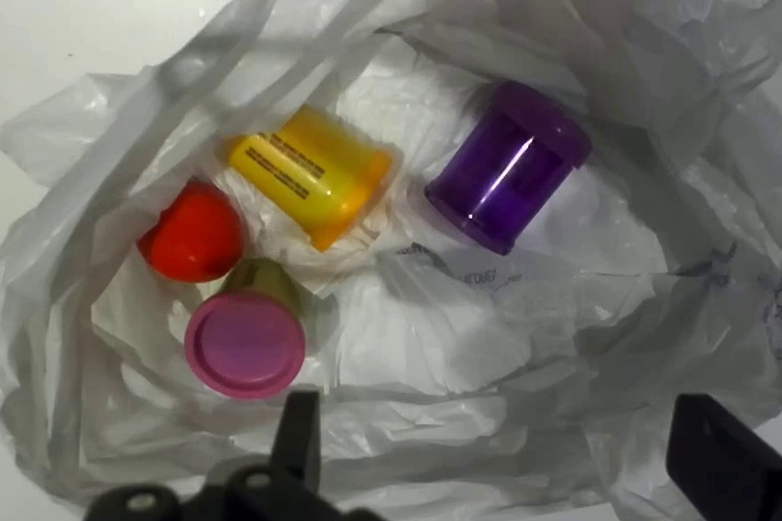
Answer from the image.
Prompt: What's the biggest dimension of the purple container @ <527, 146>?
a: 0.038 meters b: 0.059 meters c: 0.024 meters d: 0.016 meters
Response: b

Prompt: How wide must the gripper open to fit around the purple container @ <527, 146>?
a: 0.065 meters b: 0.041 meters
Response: b

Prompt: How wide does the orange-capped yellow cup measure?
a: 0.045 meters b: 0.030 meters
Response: a

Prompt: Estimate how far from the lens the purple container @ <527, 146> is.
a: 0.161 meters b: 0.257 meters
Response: b

